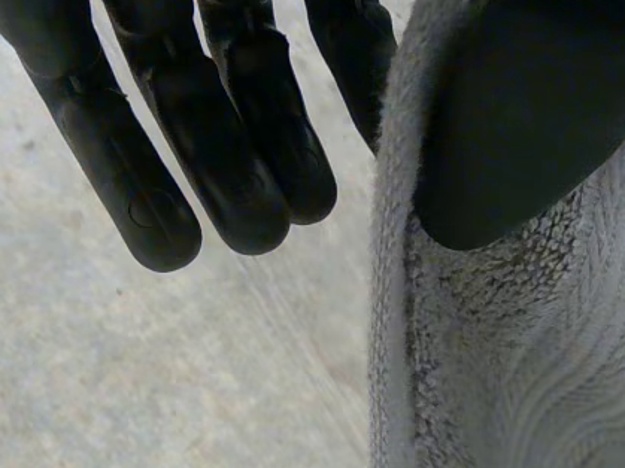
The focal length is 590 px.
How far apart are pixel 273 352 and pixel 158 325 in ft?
0.421

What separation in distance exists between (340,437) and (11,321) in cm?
36.8

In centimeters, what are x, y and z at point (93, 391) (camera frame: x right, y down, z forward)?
(-21.8, 15.7, 57.7)

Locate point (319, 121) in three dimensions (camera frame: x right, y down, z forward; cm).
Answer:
(0.9, -13.4, 70.8)

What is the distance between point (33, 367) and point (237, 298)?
0.212 meters

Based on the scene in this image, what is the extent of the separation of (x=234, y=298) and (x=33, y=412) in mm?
225

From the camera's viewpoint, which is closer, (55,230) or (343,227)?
(55,230)

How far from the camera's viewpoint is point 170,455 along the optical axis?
59.3 cm

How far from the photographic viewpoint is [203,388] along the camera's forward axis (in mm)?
615

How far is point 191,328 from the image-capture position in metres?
0.620

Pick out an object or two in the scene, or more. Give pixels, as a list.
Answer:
- grey towel (557,449)

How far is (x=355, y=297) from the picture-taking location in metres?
0.693

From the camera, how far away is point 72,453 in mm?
562

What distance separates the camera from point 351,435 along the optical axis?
2.184ft

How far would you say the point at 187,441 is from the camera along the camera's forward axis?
601 mm

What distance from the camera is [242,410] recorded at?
0.626 m

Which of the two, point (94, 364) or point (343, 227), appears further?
point (343, 227)

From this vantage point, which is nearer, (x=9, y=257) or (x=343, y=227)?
(x=9, y=257)
